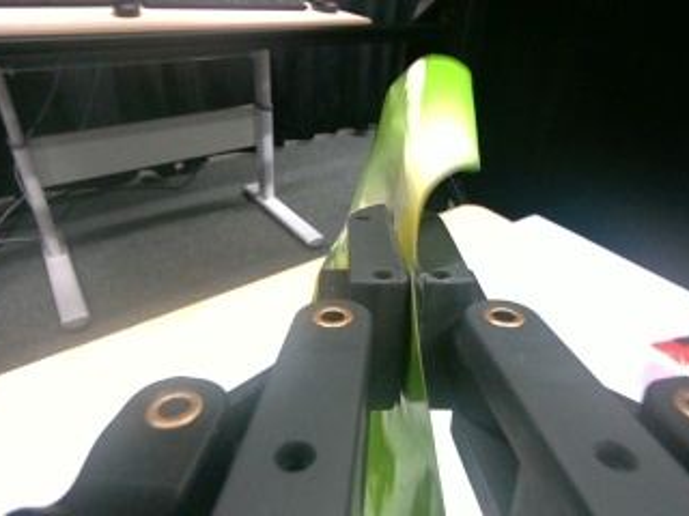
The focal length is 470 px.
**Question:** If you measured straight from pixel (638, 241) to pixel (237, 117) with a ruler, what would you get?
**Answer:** 1353 mm

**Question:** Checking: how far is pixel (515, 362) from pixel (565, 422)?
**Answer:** 12 mm

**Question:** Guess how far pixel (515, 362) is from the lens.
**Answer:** 64 mm

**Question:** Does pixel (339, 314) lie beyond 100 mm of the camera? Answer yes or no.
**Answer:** no

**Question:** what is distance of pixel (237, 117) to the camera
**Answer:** 1717 mm

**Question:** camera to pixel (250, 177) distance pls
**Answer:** 2126 mm

